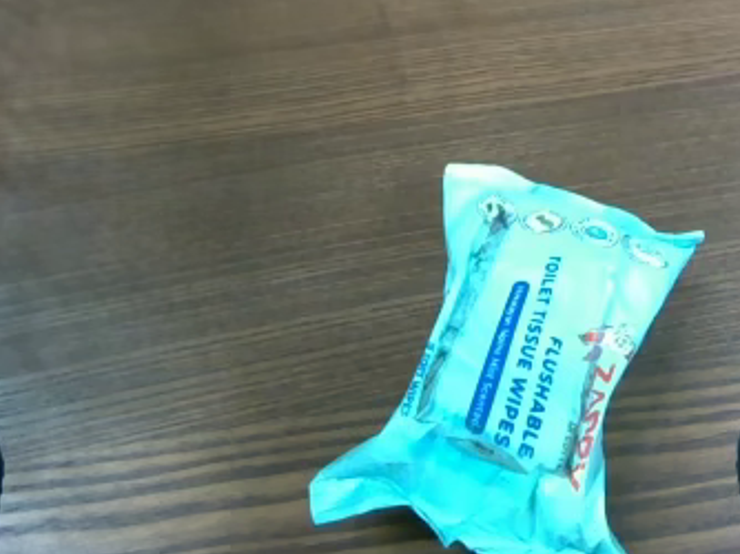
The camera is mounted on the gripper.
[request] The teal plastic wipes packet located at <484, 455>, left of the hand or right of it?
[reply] right
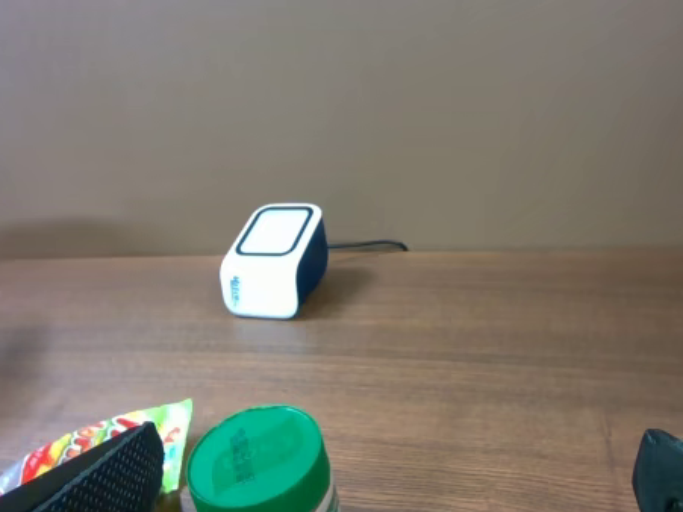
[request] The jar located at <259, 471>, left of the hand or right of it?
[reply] left
